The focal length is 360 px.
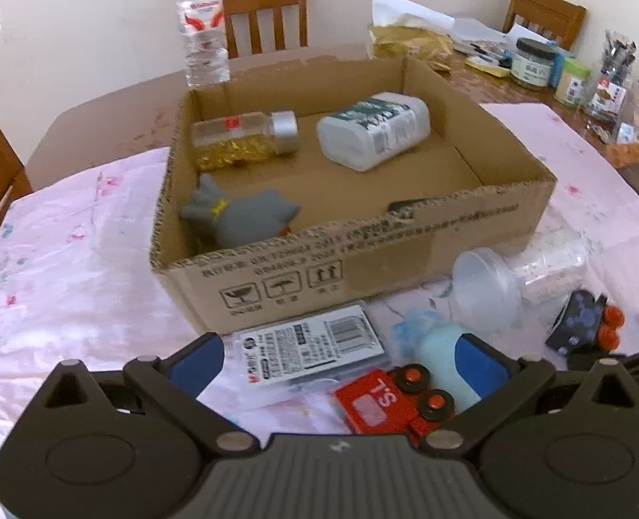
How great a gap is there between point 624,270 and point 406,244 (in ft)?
0.762

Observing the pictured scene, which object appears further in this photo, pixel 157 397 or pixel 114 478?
pixel 157 397

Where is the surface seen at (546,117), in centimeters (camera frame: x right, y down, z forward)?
(32.2, -20.4, 40.5)

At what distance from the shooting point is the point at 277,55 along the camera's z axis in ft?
1.835

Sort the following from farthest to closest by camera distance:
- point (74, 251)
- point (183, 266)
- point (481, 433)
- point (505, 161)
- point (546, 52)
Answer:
point (546, 52) → point (74, 251) → point (505, 161) → point (183, 266) → point (481, 433)

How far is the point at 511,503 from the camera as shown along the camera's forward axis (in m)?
0.041

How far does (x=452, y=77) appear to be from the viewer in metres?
0.483

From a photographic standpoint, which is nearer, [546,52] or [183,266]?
[183,266]

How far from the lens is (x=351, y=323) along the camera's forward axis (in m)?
0.211

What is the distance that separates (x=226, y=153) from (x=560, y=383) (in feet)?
0.969

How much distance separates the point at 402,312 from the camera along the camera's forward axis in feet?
0.758

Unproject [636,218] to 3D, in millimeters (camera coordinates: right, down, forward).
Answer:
(349, -44, 274)

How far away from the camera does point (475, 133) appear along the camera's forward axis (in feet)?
0.903

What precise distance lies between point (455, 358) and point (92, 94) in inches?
57.22

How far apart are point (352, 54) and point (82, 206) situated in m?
0.493

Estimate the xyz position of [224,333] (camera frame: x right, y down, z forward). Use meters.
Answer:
(-0.062, 0.048, 0.222)

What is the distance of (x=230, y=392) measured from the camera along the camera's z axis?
201 millimetres

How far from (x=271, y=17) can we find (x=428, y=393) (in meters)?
1.241

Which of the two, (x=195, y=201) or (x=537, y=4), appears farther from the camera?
(x=537, y=4)

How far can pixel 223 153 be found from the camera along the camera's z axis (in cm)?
29.7

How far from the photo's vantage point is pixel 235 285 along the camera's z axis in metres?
0.186

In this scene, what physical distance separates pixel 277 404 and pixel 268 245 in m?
0.096

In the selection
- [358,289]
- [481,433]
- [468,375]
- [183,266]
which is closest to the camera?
[481,433]
